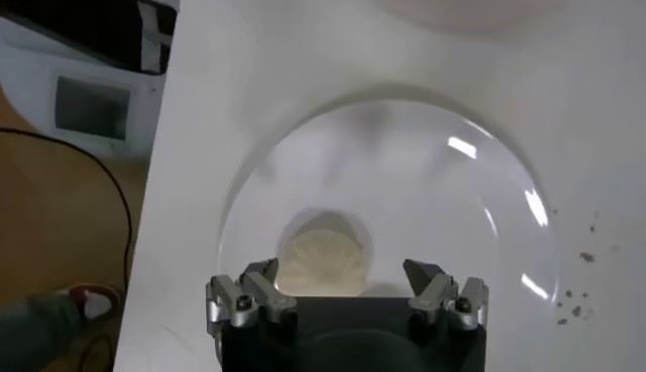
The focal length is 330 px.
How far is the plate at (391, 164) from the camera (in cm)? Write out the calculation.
Actual size: about 30.4 cm
Edge pixels: (258, 163), (556, 272)
Apparent size = sqrt((556 - 258)^2 + (272 - 163)^2) = 317 px
Distance = focal length * actual size / apparent size = 330 * 30.4 / 317 = 31.6 cm
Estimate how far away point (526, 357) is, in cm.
32.3
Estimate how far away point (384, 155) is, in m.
0.310
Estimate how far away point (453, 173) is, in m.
0.317
